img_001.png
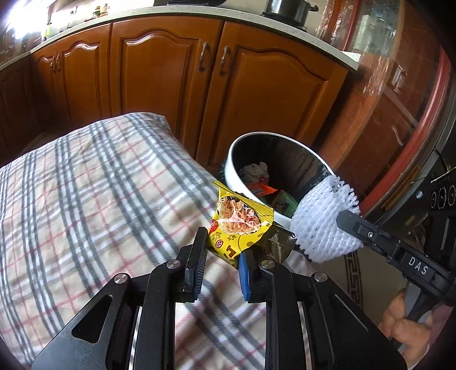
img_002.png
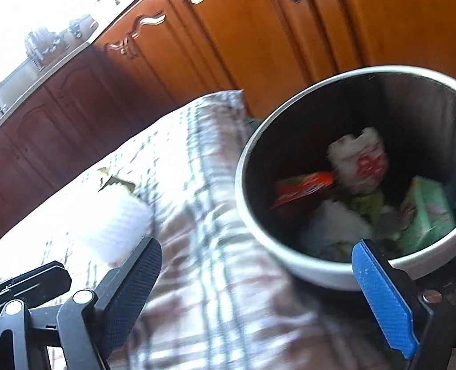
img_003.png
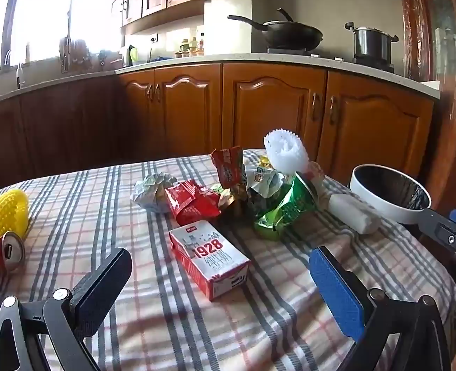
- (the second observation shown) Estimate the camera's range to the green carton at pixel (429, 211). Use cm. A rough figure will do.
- Roughly 18 centimetres.
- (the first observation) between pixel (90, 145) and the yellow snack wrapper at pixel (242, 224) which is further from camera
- Pixel (90, 145).
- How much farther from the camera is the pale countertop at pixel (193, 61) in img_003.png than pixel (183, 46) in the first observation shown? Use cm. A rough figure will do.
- 47 centimetres.
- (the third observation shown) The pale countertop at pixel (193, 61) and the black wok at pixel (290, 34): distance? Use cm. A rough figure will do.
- Roughly 49 centimetres.
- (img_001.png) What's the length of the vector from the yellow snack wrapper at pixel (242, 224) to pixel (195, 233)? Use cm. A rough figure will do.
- Roughly 9 centimetres.
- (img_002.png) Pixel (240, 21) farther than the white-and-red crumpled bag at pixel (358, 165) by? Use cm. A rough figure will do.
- Roughly 39 centimetres.
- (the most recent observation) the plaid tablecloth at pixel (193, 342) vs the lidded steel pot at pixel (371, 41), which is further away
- The lidded steel pot.
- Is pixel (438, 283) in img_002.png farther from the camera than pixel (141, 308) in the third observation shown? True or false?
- False.
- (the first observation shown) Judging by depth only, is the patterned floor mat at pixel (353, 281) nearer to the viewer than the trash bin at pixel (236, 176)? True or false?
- False.
